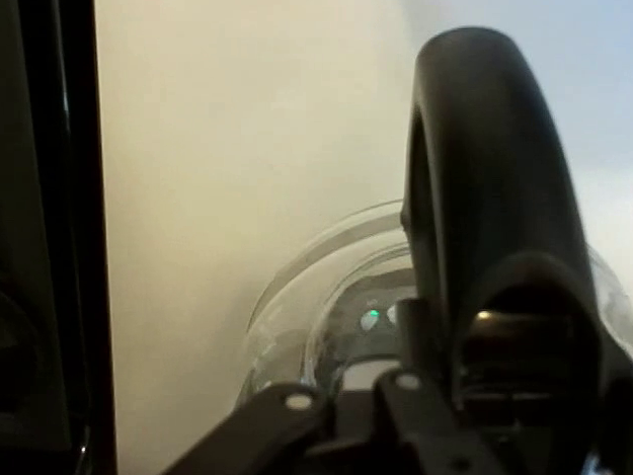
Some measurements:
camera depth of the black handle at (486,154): 149 millimeters
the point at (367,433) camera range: 119 millimeters
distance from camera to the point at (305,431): 112 millimeters
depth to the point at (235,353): 379 millimeters
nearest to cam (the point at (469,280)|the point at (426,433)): the point at (426,433)
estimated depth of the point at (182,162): 323 millimeters
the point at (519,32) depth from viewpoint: 282 millimeters
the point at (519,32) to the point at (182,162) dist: 148 millimeters
